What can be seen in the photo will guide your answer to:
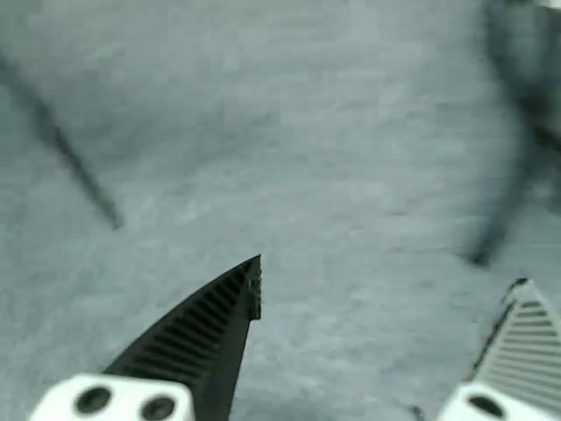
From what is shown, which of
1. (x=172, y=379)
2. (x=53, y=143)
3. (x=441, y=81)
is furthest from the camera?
(x=53, y=143)

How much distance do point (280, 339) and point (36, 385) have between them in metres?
0.163

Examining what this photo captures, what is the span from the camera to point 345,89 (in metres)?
0.203

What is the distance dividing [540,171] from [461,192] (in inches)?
1.56

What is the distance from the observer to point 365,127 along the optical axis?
205mm

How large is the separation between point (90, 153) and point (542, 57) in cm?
23.7

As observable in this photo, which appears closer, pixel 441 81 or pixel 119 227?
pixel 441 81

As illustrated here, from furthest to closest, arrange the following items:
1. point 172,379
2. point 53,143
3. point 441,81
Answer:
point 53,143, point 441,81, point 172,379

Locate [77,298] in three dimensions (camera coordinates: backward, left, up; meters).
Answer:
(-0.240, 0.122, -0.053)

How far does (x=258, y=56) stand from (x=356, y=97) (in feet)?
0.179

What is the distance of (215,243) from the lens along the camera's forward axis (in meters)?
0.225

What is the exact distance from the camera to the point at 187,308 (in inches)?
3.93

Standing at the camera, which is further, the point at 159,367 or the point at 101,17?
the point at 101,17

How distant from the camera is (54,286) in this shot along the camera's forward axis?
9.43 inches

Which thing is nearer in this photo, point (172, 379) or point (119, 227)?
point (172, 379)

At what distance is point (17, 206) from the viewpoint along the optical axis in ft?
0.759

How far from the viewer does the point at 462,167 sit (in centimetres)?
20.5

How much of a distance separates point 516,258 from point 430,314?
54mm

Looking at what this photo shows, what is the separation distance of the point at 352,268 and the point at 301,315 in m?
0.040

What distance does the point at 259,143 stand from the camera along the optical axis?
0.695 ft

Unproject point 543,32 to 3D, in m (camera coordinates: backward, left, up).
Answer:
(-0.189, -0.126, 0.086)

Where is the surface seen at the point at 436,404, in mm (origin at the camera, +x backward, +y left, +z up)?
(-231, -91, -112)

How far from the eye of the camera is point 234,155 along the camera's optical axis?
0.703ft
